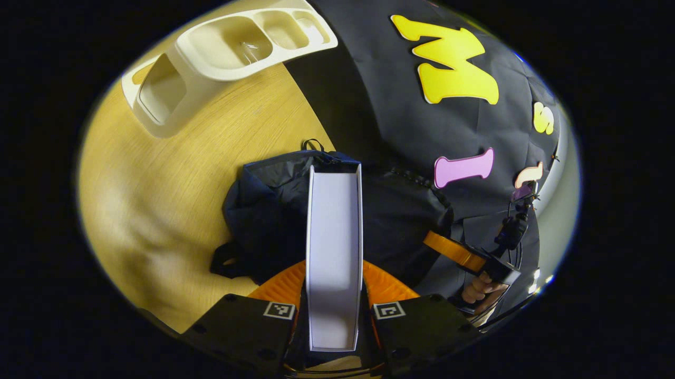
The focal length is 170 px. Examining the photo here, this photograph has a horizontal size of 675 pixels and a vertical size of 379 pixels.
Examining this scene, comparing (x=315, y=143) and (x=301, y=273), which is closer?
(x=301, y=273)

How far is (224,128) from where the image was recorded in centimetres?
20.6

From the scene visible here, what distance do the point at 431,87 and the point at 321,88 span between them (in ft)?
0.997

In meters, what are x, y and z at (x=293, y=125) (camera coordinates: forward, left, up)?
(0.383, 0.109, 0.193)

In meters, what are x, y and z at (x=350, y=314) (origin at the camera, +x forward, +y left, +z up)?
(0.087, -0.010, -0.099)

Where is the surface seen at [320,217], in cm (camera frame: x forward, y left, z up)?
(11.6, 1.2, -2.0)

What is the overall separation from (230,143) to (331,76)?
314mm

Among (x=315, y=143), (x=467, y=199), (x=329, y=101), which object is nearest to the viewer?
(x=329, y=101)

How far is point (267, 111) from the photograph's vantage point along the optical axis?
297mm

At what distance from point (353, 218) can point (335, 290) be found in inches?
2.39

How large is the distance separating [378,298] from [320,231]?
64mm

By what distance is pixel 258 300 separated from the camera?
0.063m

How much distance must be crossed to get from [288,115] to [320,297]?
0.416m

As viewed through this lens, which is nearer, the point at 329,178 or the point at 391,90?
the point at 329,178

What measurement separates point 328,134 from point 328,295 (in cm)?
51.4

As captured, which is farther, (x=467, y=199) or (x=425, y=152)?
(x=467, y=199)

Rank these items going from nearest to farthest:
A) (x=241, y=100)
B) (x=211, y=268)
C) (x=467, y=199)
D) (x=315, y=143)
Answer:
(x=211, y=268) → (x=241, y=100) → (x=315, y=143) → (x=467, y=199)

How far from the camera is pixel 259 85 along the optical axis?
258 mm

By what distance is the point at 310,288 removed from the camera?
3.79 inches

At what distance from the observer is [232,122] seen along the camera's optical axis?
218mm

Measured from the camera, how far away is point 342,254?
107mm

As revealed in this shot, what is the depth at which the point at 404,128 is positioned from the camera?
0.452 meters

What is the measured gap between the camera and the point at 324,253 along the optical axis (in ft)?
0.352
